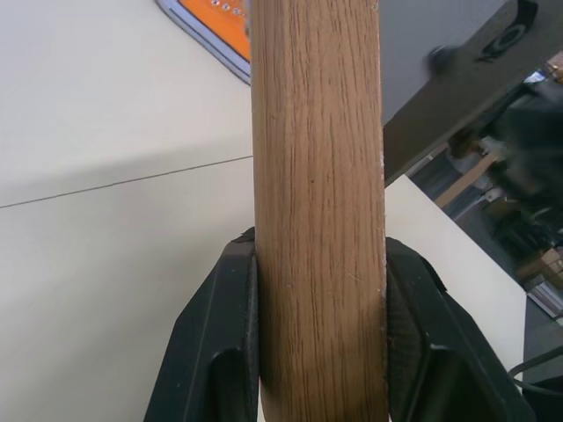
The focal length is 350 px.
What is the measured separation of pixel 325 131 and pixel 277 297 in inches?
1.45

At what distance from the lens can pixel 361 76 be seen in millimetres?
76

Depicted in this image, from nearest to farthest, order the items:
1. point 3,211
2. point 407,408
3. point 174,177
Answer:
point 407,408 → point 3,211 → point 174,177

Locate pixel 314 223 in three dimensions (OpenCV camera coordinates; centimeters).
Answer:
(0.7, 0.2, 7.2)

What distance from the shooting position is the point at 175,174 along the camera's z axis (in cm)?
30.6

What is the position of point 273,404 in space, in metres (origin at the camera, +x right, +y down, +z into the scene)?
(-0.002, 0.042, 0.076)

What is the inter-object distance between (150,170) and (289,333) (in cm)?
25.6

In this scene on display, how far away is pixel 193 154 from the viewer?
13.37 inches

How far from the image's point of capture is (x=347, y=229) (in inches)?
2.84

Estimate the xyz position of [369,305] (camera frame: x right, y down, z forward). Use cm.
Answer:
(1.8, 1.9, 7.1)

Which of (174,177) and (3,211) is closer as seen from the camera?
(3,211)

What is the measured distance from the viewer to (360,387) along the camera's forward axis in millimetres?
71

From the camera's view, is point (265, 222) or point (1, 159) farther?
point (1, 159)

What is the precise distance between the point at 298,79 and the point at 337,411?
0.231ft

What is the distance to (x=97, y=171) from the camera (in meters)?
0.26

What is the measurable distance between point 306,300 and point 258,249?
1.8 cm

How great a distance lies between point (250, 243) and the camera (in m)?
0.09

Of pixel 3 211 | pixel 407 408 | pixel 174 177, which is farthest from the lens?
pixel 174 177

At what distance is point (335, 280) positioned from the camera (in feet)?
0.23

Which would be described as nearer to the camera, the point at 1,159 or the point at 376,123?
the point at 376,123

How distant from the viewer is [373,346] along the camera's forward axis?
0.234 ft
